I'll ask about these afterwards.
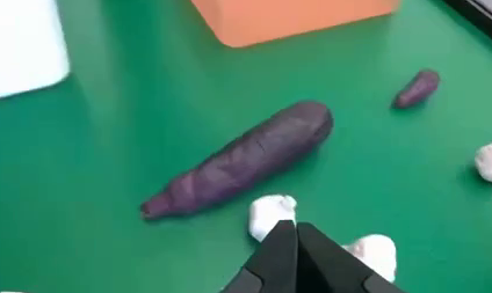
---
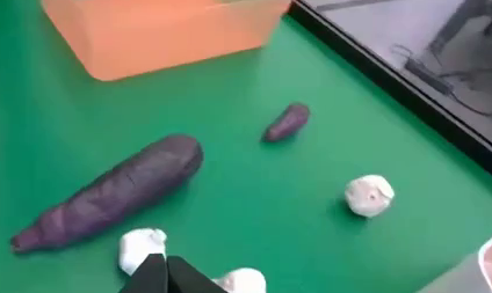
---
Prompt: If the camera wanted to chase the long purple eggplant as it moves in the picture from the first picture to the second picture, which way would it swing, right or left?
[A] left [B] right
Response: [A] left

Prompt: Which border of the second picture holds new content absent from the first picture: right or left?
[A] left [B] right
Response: [B] right

